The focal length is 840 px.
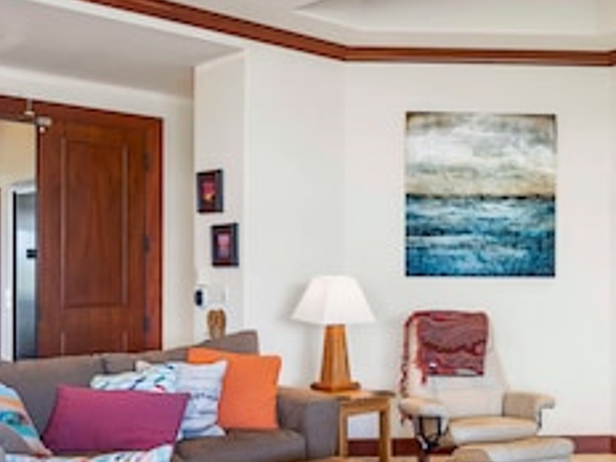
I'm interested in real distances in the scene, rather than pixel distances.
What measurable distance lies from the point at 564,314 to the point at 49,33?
344 centimetres

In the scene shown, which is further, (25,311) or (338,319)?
(25,311)

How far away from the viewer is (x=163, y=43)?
5194 millimetres

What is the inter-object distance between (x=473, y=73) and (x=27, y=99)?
9.42ft

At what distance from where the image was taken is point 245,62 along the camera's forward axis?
5268 mm

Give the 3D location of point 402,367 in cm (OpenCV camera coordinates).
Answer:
(60, 85, 519)

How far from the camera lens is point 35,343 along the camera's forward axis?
6040 millimetres

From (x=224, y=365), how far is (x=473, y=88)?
8.49ft

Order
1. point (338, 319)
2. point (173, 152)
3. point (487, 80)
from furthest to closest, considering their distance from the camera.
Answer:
1. point (173, 152)
2. point (487, 80)
3. point (338, 319)

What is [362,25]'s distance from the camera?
5265mm

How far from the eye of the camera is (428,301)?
18.0 ft

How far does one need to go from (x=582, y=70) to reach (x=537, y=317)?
167 cm

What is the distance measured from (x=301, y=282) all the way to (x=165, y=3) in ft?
5.73

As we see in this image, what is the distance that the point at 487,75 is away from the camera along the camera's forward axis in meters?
5.53

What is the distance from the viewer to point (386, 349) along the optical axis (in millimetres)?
5493

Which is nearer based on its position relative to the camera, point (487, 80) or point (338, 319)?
point (338, 319)

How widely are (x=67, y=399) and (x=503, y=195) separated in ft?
9.71

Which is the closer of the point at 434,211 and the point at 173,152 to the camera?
the point at 434,211

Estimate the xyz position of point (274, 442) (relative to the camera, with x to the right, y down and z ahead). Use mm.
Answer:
(-134, 970, 3915)

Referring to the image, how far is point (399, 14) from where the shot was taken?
5.31 m

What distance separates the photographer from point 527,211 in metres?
5.41

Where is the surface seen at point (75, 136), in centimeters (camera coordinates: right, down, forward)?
(-147, -60, 613)

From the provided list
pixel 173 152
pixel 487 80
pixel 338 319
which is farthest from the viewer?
pixel 173 152
